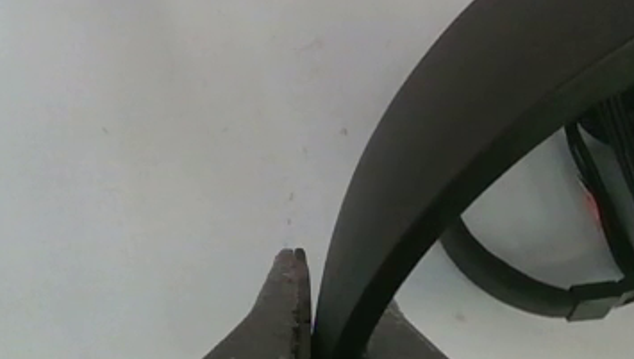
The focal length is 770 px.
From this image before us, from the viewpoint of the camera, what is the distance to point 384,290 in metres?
0.086

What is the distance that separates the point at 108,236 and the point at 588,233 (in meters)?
0.279

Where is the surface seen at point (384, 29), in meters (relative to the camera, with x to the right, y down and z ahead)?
(0.047, -0.102, 0.523)

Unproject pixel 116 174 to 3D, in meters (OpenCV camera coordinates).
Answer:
(-0.117, -0.003, 0.455)

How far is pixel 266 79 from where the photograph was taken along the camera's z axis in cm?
49.6

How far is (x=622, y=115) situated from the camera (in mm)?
432

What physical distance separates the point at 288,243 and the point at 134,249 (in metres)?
0.086

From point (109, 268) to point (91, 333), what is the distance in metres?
0.037

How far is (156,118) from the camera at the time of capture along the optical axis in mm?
476

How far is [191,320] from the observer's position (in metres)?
0.412

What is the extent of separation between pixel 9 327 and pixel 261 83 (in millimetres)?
207

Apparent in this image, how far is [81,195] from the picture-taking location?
446 millimetres

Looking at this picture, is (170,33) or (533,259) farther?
(170,33)

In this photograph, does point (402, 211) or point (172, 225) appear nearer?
point (402, 211)

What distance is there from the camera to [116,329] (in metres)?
0.407

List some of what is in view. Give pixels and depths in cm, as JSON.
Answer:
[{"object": "bulky black headset", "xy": [583, 0], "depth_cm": 8.2}]

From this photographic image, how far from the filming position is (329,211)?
0.450 m

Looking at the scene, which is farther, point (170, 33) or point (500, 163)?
point (170, 33)
